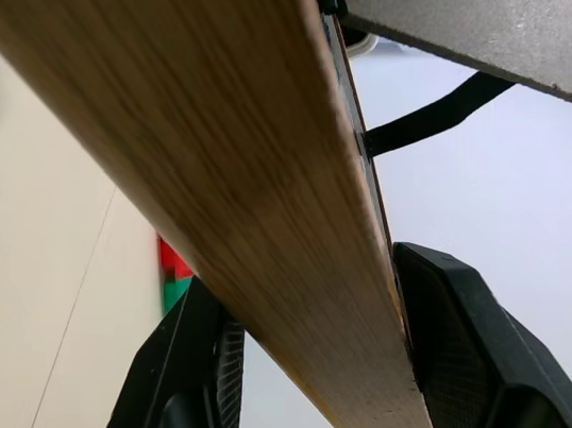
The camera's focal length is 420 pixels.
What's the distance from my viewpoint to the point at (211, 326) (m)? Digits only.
0.067

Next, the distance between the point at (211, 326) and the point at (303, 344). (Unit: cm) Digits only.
1.7

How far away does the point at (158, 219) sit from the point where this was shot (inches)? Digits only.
2.3

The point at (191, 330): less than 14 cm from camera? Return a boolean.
true

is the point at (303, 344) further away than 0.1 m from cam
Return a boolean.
false

